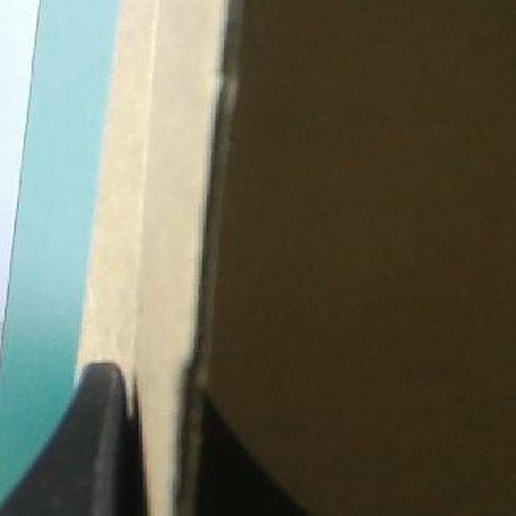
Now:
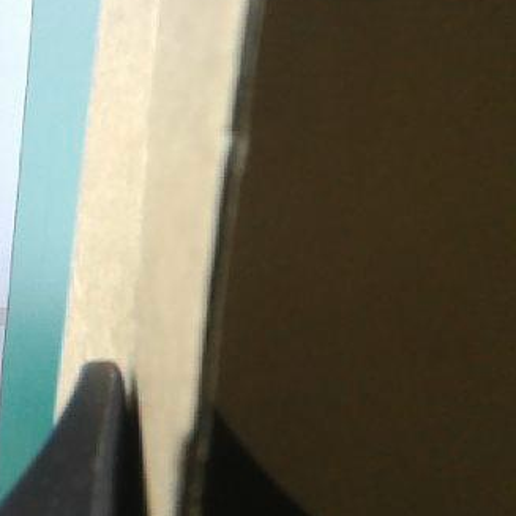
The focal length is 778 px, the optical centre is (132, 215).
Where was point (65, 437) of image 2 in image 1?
on the gripper
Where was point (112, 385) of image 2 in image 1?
on the gripper
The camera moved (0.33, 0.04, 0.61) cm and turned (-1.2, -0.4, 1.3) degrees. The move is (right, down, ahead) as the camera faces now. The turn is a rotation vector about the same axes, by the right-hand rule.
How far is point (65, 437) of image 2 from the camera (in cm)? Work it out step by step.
Same point in image 1: it moves with the camera, so can't triangulate
Estimated depth: about 9.2 cm
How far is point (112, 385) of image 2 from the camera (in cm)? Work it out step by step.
Same point in image 1: it moves with the camera, so can't triangulate
Estimated depth: about 10.7 cm
